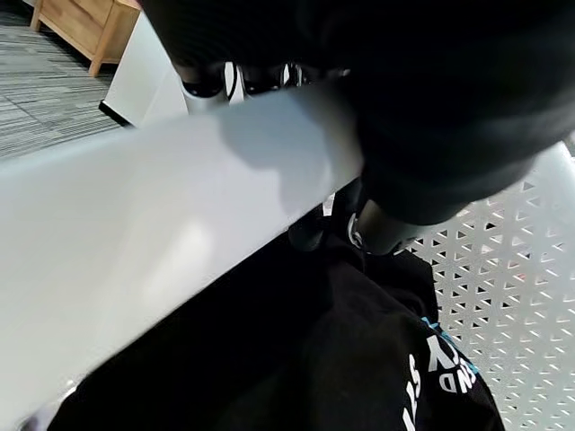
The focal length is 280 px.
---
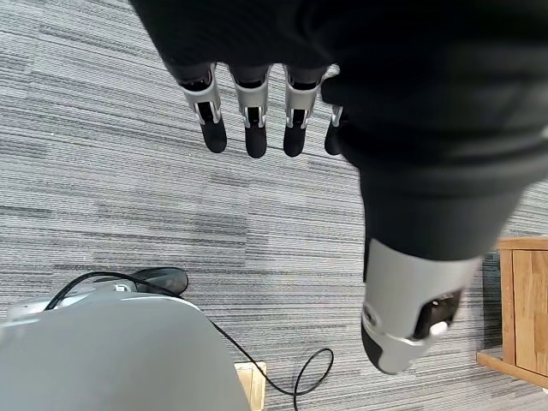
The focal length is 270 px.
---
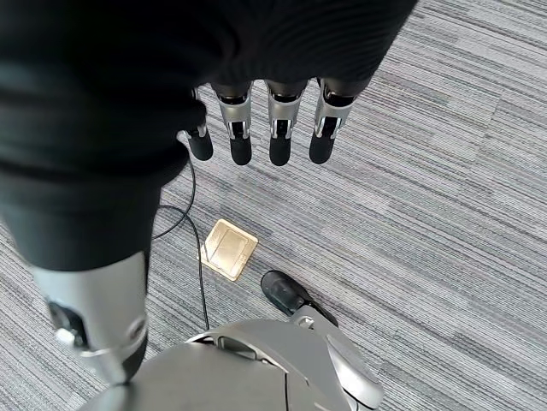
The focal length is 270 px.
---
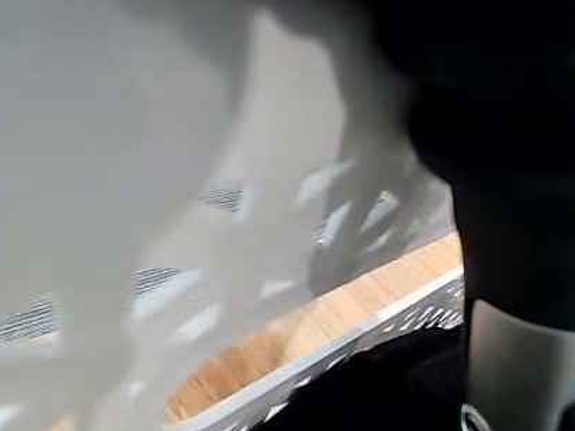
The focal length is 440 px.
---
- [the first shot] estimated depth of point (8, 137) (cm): 88
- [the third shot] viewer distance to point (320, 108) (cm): 13
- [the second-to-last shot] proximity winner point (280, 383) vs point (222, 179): point (280, 383)
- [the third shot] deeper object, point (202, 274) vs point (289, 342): point (202, 274)
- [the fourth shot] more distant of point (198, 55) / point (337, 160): point (337, 160)
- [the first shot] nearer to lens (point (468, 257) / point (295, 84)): point (295, 84)
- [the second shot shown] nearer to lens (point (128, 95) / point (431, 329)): point (431, 329)
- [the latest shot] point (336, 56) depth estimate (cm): 7
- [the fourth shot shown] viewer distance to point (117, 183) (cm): 7
